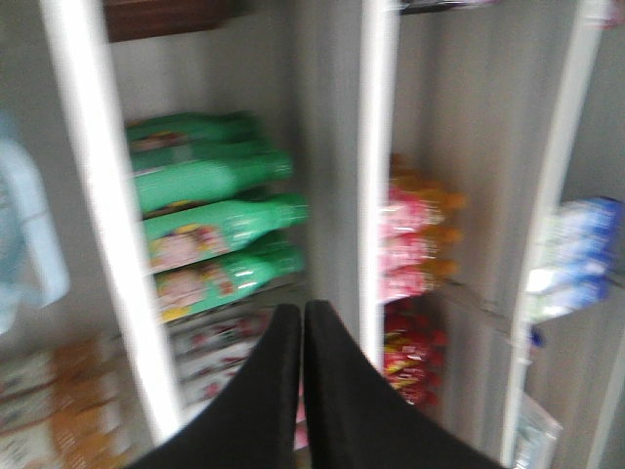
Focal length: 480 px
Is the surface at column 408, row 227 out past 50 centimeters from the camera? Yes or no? yes
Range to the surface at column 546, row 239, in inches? 30.2
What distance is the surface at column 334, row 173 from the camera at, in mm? 602
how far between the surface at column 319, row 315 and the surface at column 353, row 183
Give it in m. 0.477
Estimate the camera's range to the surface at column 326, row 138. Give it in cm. 58.8
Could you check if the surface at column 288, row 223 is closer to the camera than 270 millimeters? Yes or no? no
